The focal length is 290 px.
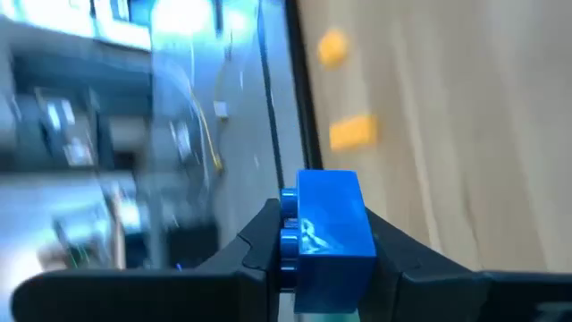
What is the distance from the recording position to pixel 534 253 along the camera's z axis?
0.785 feet

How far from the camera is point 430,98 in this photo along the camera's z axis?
1.018 ft

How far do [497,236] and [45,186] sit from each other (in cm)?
321.1

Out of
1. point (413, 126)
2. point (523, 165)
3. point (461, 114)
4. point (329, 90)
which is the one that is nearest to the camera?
point (523, 165)

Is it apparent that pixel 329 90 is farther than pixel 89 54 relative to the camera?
No

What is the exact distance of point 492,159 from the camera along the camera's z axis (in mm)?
264

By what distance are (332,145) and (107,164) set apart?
2.938 m

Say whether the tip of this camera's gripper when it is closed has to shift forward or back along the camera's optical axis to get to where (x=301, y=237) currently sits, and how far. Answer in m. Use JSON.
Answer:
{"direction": "back", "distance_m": 0.036}

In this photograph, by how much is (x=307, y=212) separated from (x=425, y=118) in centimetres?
28.2

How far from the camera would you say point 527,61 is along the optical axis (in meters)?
0.241

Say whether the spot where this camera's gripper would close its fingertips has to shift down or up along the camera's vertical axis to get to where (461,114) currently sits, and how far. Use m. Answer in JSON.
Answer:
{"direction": "up", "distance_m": 0.069}

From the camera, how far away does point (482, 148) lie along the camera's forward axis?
0.270 metres

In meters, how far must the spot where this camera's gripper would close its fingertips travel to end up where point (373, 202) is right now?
0.283

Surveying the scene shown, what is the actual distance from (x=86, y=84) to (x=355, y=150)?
3.126 meters

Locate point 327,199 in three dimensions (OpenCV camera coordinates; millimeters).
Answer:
(12, 10, 85)

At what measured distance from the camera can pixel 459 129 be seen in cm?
28.6

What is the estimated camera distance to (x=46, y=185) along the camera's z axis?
249.7cm

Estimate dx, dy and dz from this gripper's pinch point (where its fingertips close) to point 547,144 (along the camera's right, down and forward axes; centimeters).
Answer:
(20.0, -3.5, 12.2)

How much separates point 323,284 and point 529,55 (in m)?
0.282

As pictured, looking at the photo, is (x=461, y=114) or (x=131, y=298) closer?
(x=131, y=298)

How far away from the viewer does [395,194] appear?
13.62 inches

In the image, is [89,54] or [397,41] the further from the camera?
[89,54]

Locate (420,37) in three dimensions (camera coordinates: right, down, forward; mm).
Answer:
(147, -141, 318)

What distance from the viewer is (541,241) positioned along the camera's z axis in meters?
0.235

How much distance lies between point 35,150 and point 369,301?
327.4cm

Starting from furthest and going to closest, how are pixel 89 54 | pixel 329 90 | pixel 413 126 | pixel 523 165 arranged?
pixel 89 54, pixel 329 90, pixel 413 126, pixel 523 165

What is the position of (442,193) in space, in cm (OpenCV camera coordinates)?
(16.1, 3.1, 30.0)
